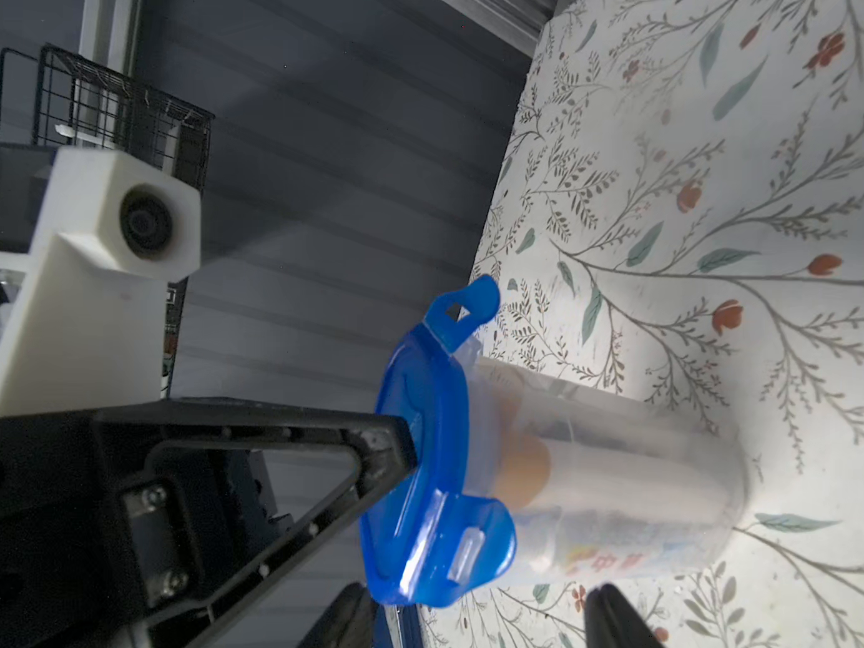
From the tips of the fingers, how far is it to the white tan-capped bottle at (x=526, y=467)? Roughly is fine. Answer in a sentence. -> It measures 0.04 meters.
